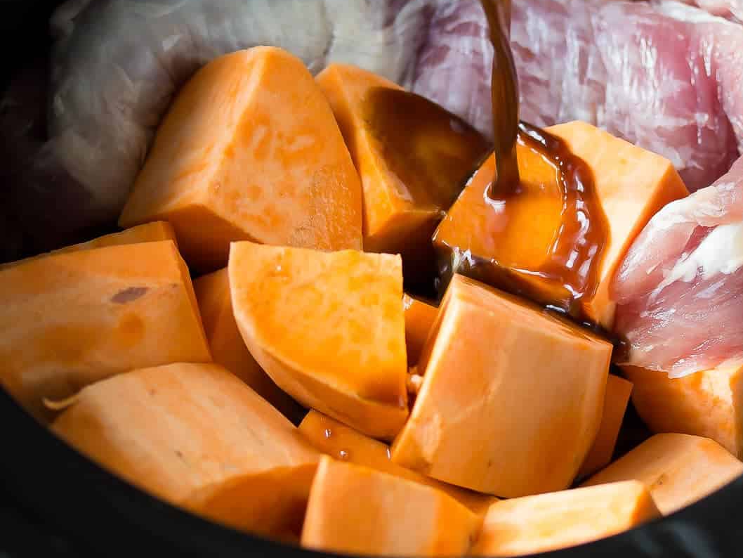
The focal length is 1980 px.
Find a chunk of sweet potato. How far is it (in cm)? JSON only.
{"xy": [197, 444], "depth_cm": 47.1}
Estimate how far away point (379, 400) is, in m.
0.513
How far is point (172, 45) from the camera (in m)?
0.602
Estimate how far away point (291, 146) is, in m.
0.567
